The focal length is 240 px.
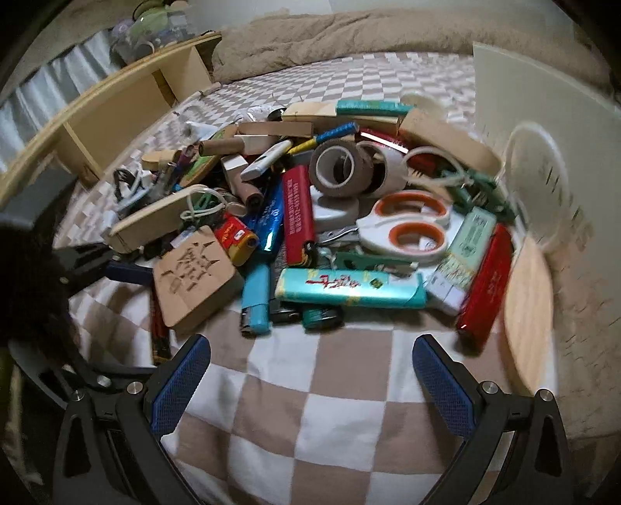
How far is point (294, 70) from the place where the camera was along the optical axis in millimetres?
666

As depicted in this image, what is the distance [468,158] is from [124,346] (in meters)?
0.317

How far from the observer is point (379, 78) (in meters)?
0.389

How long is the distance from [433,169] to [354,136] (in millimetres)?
77

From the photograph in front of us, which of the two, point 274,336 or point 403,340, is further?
point 274,336

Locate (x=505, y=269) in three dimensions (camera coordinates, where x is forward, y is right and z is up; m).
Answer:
(0.105, 0.111, -0.001)

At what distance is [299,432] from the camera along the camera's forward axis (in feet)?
0.328

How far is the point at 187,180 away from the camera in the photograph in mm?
234

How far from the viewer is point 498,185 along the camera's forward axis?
0.438 feet

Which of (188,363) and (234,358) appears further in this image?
(234,358)

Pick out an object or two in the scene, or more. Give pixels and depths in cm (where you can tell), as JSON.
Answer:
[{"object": "teal lighter", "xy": [349, 293], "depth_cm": 12.2}, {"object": "beige duvet", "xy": [349, 43]}, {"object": "white container", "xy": [543, 117]}, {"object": "light blue lighter", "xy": [254, 299], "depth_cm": 14.5}, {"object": "round wooden disc", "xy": [528, 311]}, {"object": "wooden shelf", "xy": [117, 117]}]

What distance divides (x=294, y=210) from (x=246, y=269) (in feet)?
0.173

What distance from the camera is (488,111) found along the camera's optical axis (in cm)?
14.5

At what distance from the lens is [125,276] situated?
6.69 inches

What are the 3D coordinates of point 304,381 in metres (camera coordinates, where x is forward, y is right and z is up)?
(0.115, -0.004, -0.059)

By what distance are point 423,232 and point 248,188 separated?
13.6 cm

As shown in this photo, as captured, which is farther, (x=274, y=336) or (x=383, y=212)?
(x=383, y=212)

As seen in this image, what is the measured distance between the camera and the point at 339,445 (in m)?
0.092
